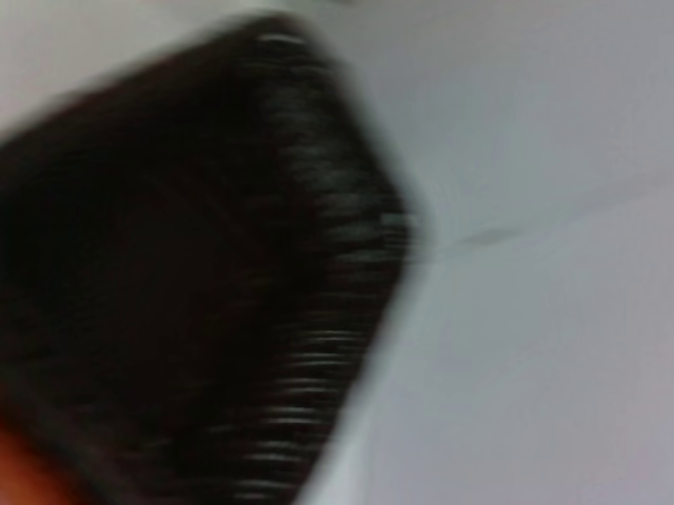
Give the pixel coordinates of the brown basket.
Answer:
(191,296)

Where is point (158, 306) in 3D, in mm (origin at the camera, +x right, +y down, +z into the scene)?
(-124, 35, 428)

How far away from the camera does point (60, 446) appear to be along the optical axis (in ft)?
1.070

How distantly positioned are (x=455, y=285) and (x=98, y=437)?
1.731 feet

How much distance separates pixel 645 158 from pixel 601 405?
0.275 m

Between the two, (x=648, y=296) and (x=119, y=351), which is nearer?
(x=119, y=351)

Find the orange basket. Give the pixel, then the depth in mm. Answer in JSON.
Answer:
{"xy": [16, 475], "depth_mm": 314}

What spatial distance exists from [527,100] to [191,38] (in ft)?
1.372

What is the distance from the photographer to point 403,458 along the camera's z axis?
2.367 feet

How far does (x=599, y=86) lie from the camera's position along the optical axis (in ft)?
2.373

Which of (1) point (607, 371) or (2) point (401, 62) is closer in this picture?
(1) point (607, 371)

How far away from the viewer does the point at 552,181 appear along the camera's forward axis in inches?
29.97

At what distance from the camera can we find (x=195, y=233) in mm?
476

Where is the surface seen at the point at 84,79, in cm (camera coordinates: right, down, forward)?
(-17.0, -11.5, 42.2)

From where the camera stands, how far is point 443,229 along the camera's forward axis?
0.826m

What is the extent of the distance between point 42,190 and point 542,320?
54.1 centimetres

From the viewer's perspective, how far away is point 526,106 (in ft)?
2.526

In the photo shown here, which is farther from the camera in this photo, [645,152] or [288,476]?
[645,152]

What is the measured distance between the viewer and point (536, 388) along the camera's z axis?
0.687 m
